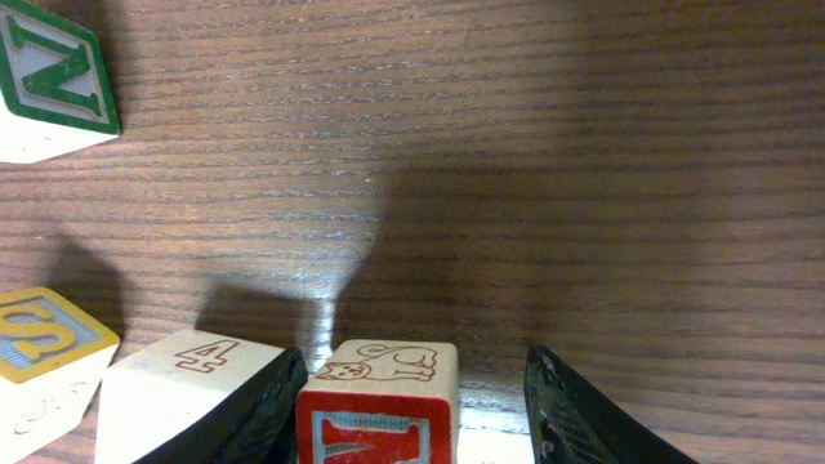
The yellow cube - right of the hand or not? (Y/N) N.
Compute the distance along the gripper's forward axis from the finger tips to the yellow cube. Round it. 1 cm.
